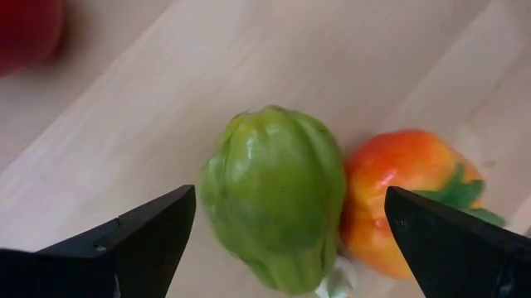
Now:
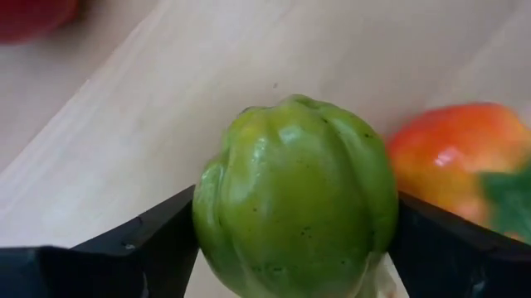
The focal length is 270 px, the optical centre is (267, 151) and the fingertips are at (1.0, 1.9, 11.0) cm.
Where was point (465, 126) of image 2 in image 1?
[404, 149]
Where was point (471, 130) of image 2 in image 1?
[408, 152]
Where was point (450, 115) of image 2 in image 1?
[393, 139]
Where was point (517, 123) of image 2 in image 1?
[442, 148]
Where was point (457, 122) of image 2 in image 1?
[398, 145]
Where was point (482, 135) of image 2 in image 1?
[416, 157]
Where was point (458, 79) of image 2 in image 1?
[404, 106]
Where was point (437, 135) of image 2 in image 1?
[383, 155]
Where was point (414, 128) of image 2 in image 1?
[367, 149]
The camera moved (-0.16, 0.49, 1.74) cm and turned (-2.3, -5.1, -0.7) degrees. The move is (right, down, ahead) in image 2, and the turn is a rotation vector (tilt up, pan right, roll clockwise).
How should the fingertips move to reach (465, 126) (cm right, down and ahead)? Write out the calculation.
In image 1: (404, 149)
Lens distortion: small, but there's too little parallax to triangulate reliably
Depth by eye ≈ 10.7 cm
Right of the camera ≈ 8.0 cm
Down from the camera ≈ -1.0 cm
Offset = (right, down, depth) - fingertips = (8.0, -1.0, 10.7) - (1.0, 1.9, 11.0) = (7.0, -2.9, -0.3) cm
Between the fingers? no
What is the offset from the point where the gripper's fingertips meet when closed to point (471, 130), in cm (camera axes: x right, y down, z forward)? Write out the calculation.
In image 1: (408, 152)
Lens distortion: small
Corrected for the turn = (408, 152) rotated by (2.3, 5.1, 0.7) degrees = (440, 143)
Shift in x = 440 - 471 = -31 px
Pixels from centre = 440 - 267 = 173 px
Depth = (focal length · move right - pixels from centre · move ahead) / shift = (270 · (-0.16) - 173 · 1.74) / (-31) = (-43.2 - 301.02) / (-31) = -344.22 / (-31) = 11.1 cm
Right of the camera = (x - centre x) · depth / focal length = (471 - 267) · 11.1 / 270 = 8.4 cm
Down from the camera = (y - centre y) · depth / focal length = (130 - 151) · 11.1 / 270 = -0.9 cm
Offset = (right, down, depth) - fingertips = (8.4, -0.9, 11.1) - (1.0, 1.9, 11.0) = (7.4, -2.8, 0.1) cm
Between the fingers? no
